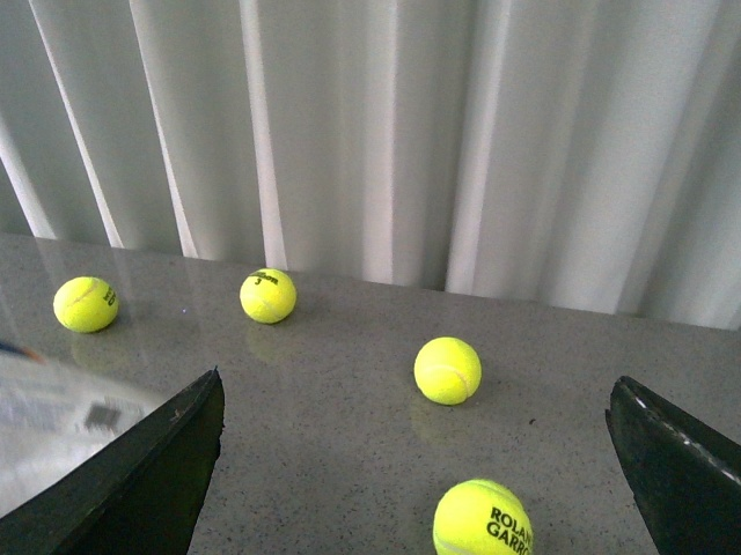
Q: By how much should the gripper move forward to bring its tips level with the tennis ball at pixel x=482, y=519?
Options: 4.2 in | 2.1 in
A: 4.2 in
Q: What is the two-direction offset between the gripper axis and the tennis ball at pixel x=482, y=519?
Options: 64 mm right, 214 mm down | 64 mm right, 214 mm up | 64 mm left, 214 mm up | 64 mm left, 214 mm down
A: 64 mm right, 214 mm down
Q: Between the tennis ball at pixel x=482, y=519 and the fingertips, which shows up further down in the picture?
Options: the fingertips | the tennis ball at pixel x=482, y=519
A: the tennis ball at pixel x=482, y=519
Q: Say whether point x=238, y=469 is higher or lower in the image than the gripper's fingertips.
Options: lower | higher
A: lower
